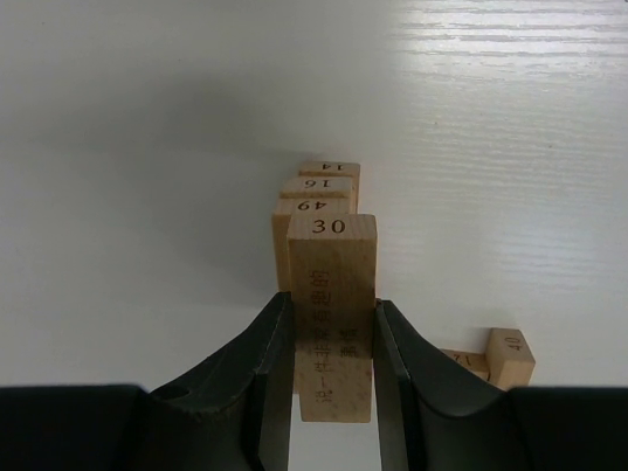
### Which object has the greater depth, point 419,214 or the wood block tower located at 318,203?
Point 419,214

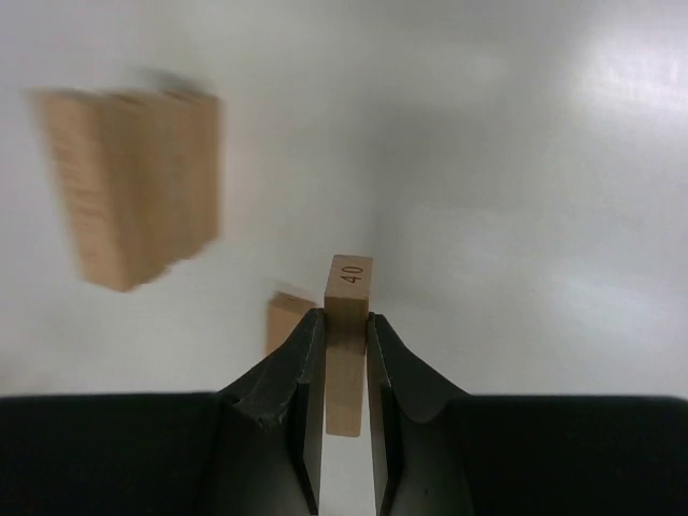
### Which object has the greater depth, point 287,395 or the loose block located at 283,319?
The loose block located at 283,319

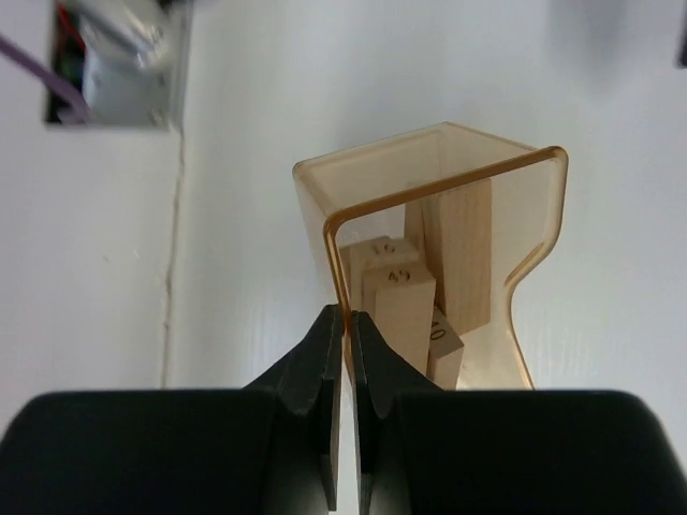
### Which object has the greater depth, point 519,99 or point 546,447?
Point 519,99

